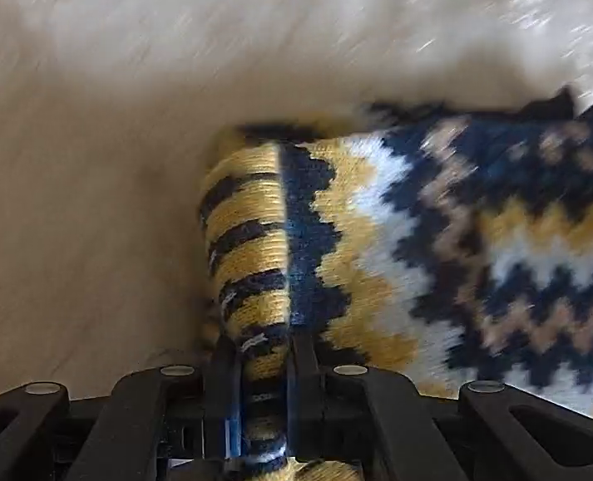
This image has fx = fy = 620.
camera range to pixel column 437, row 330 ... 16.6 cm.
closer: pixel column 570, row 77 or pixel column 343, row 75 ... Pixel column 343, row 75.
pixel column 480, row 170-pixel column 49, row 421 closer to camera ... Pixel column 49, row 421.
